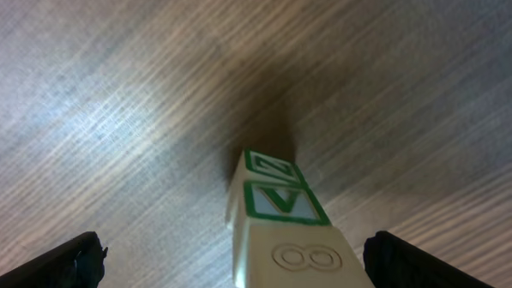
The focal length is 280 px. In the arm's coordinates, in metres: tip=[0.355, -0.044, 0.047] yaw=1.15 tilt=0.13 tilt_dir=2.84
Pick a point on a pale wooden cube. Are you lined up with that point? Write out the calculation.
Pale wooden cube: at (304, 267)
Where the gripper would land: (235, 246)
Error right in the image ≈ 0.019 m
Error up in the image ≈ 0.009 m (measured parallel to the ground, though from here the point appears below the landing spot)
Image right, in the arm's axes = (cos(yaw), sin(yaw)) = (cos(1.15), sin(1.15)) = (0.408, 0.913)
Image up, in the arm's axes = (-sin(yaw), cos(yaw)) = (-0.913, 0.408)
Move = error right × image right + error up × image up = 0.019 × (0.408, 0.913) + 0.009 × (-0.913, 0.408) = (0.000, 0.021) m
Target = tip + move = (0.355, -0.044) + (0.000, 0.021) = (0.355, -0.023) m
Distance to move = √(0.000² + 0.021²) = 0.021 m
Lined up (within 0.02 m)? 0.021 ≥ 0.02, so no
